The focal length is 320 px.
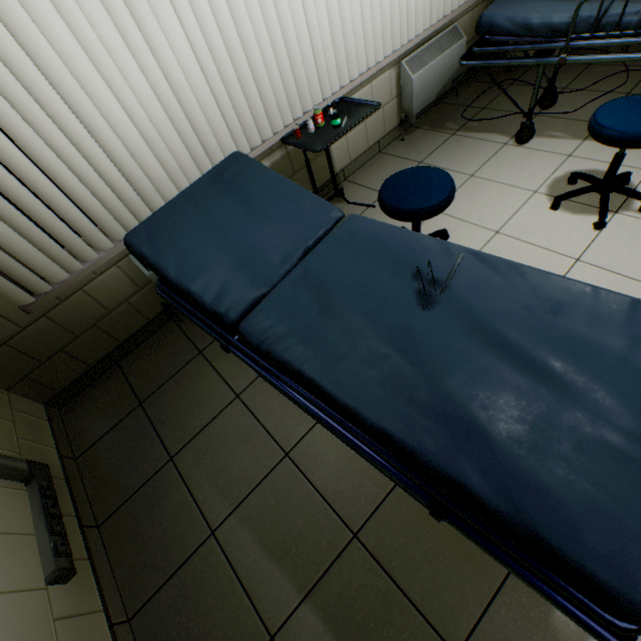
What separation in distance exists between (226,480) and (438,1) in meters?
3.90

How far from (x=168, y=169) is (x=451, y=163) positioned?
7.48 feet

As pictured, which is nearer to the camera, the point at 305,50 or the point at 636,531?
the point at 636,531

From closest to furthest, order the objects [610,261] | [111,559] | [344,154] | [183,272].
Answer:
[183,272]
[111,559]
[610,261]
[344,154]

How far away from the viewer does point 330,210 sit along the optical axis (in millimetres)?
1452

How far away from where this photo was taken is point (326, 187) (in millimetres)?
2943

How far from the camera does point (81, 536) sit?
5.34ft

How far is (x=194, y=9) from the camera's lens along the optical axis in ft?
5.41

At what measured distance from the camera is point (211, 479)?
1.74 metres

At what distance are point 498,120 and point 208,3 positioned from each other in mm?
2610

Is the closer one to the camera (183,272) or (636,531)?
(636,531)

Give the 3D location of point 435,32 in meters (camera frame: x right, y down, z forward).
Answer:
(1.05, -2.63, 2.93)

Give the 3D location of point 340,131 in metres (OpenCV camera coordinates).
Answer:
(0.13, -1.22, 2.06)

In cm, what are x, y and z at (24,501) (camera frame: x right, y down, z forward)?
(-140, 85, 152)

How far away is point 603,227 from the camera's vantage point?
2004 millimetres

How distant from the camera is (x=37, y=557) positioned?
53.5 inches

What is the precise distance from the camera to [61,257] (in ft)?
5.85

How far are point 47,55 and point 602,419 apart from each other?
239cm

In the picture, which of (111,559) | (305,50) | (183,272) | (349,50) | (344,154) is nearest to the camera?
(183,272)

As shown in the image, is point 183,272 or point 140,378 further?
point 140,378

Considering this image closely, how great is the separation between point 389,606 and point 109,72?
2.67 m

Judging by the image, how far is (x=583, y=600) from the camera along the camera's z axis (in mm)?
667

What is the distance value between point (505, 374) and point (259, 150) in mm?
2132
